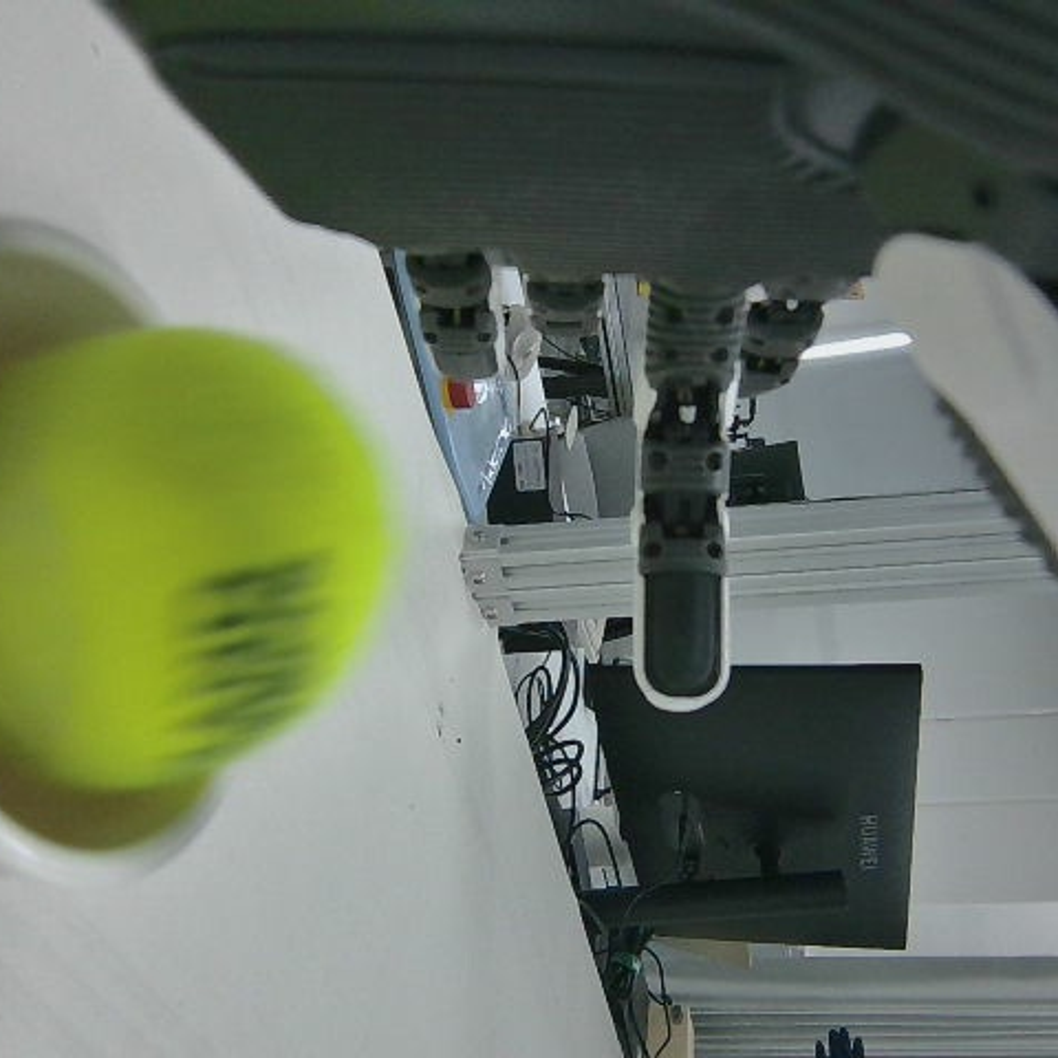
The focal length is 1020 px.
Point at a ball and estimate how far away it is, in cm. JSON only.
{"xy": [148, 545], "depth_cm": 14.7}
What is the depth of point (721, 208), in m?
0.093
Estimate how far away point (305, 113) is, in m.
0.088
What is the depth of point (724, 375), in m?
0.205
